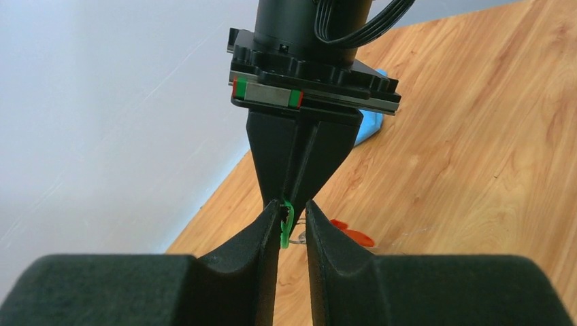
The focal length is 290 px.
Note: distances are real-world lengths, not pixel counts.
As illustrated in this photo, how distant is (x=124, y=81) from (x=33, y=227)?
31.0 cm

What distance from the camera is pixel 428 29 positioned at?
59.4 cm

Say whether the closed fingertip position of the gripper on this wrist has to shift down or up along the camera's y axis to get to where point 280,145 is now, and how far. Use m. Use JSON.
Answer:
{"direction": "up", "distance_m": 0.028}

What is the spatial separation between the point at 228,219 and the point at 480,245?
424mm

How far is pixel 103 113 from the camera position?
0.55 m

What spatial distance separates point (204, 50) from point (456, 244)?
596 mm

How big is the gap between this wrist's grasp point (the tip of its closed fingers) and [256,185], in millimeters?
453

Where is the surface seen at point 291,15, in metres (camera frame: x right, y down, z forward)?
(-0.001, -0.068, 0.132)

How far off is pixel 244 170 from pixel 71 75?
14.29 inches

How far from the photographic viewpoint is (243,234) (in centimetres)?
9.7

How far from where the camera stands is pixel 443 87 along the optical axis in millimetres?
461

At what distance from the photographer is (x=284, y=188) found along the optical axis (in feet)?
0.49

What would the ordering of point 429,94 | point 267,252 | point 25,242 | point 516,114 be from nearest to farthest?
point 267,252 < point 516,114 < point 429,94 < point 25,242

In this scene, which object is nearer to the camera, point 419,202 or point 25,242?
point 419,202

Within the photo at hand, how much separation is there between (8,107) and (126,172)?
20.4cm

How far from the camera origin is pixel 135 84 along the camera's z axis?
574 mm

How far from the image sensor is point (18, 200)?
504mm

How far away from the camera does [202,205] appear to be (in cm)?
69.5

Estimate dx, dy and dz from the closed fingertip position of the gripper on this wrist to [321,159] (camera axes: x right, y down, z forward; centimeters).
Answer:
(1.4, -2.2, -0.6)

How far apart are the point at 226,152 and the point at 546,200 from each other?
593 millimetres

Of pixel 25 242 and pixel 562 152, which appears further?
pixel 25 242

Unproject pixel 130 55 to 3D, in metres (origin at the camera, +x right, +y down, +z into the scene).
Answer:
(-0.314, -0.213, 0.560)

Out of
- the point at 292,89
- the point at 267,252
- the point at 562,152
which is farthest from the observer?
the point at 562,152

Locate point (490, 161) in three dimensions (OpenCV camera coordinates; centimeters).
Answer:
(22.8, -0.5, 33.7)

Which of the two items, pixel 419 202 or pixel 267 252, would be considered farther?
pixel 419 202

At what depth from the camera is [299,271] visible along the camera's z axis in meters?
0.40

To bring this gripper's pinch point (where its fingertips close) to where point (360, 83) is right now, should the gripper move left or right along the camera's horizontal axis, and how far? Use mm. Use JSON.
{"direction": "right", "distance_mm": 32}
